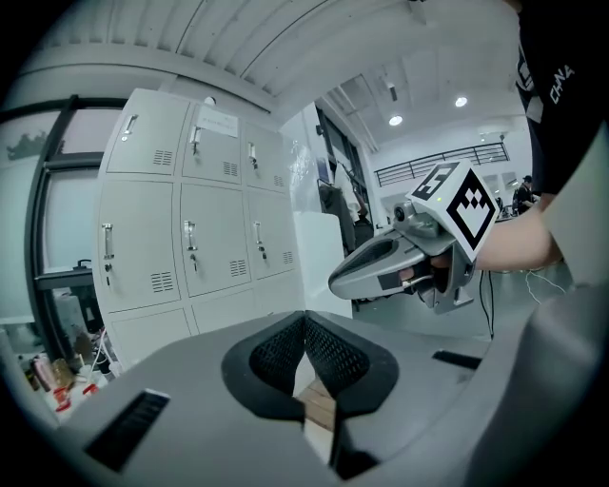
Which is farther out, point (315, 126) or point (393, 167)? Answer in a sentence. I'd go with point (393, 167).
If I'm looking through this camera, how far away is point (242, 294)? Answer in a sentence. It's 0.58 metres away.
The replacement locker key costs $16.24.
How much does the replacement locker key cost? The replacement locker key costs $16.24.
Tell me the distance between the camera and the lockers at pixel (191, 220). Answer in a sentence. The lockers at pixel (191, 220) sit about 0.46 metres away.
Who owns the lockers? I can't tell from the photo who owns them.
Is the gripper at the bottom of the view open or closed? Slightly open
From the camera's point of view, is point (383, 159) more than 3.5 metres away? Yes
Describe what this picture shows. A fisheye view from a gripper shows light-coloured metal lockers in a white room, with a person at the right holding another gripper device that has a black-and-white marker cube on it.
